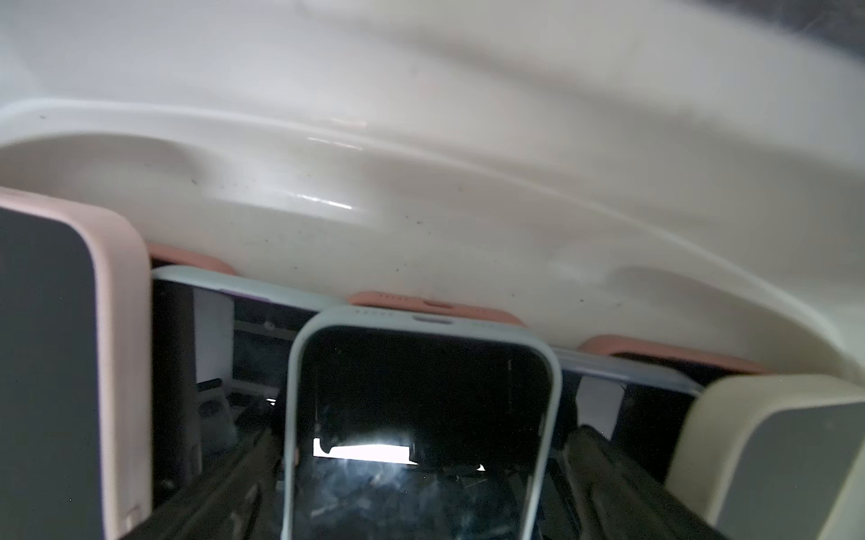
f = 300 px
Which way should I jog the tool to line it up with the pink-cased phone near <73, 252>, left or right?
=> left
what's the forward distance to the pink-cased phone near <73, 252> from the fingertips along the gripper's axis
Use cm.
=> 0.7
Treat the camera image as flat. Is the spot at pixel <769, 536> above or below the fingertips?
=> below
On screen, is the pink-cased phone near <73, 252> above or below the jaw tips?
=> above
